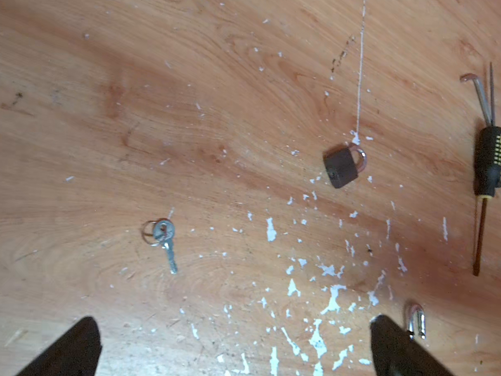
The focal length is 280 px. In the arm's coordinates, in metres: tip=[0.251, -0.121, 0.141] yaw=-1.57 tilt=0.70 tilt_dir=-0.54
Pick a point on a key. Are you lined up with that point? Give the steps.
Key: at (164, 228)
Spot straight below the gripper: (161, 263)
Offset right in the image ~ 0.001 m
Offset up in the image ~ 0.025 m
Image right, in the arm's axes = (cos(yaw), sin(yaw)) = (cos(-1.57), sin(-1.57)) = (0.001, -1.000)
Image up, in the arm's axes = (-sin(yaw), cos(yaw)) = (1.000, 0.001)
Move = offset right * image right + offset up * image up = 0.001 * (0.001, -1.000) + 0.025 * (1.000, 0.001) = (0.025, -0.001) m
New position = tip + move = (0.251, -0.121) + (0.025, -0.001) = (0.276, -0.122) m
Distance to move = sqrt(0.025**2 + (-0.001)**2) = 0.025 m
Lined up (within 0.02 m)? 0.025 >= 0.02, so no
